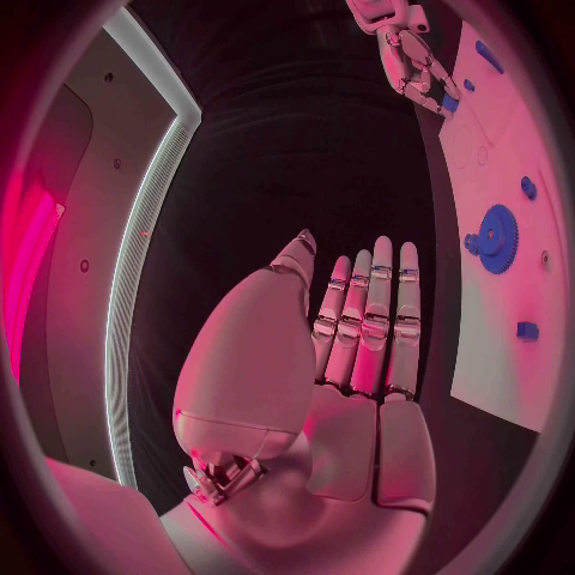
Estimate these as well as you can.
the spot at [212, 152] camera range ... 87.8 cm.
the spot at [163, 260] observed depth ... 84.5 cm.
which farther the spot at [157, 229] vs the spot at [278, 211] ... The spot at [157, 229].
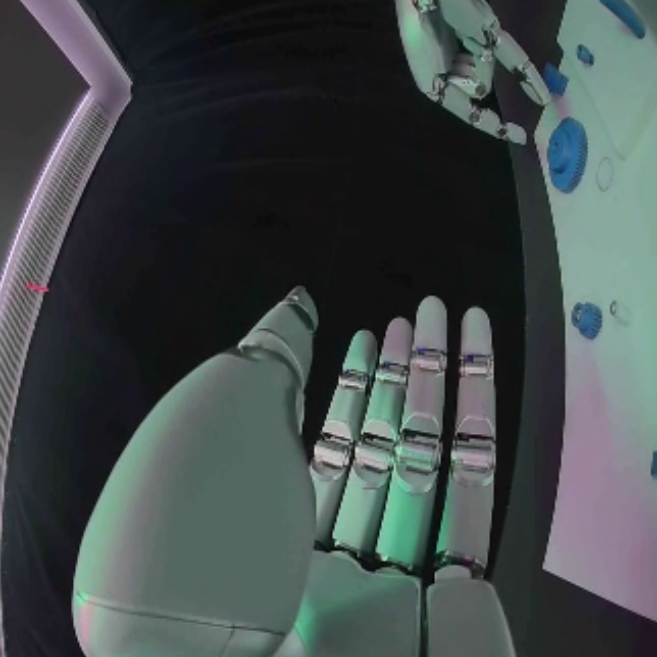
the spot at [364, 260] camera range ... 61.6 cm.
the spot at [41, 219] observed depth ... 77.1 cm.
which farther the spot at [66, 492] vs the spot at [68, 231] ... The spot at [68, 231].
